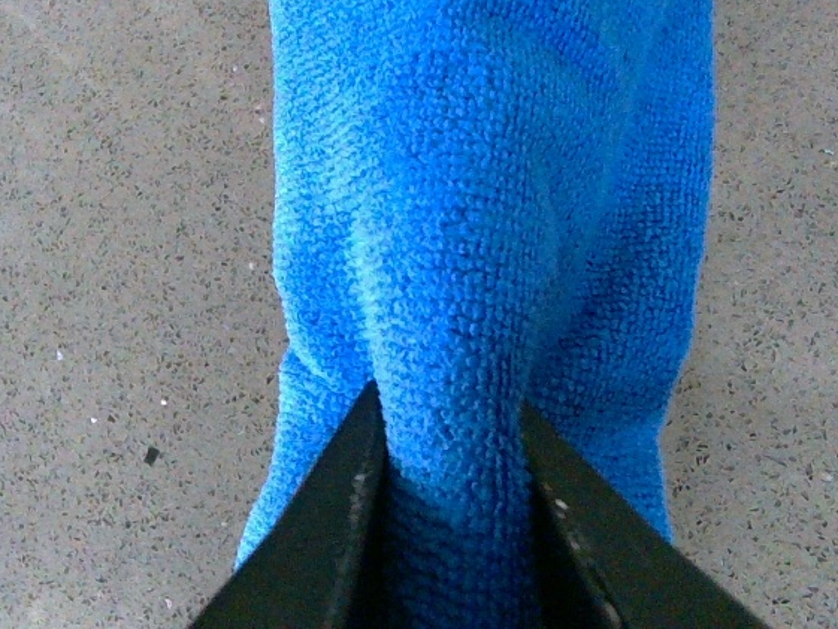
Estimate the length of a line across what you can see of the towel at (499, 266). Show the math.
Real size ≈ 8.4 cm
Edge pixels: (274, 254), (698, 278)
Size in the image = √((698 − 274)² + (278 − 254)²) = 425 px
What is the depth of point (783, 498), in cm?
21.1
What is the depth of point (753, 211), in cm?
23.9
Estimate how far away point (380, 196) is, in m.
0.087
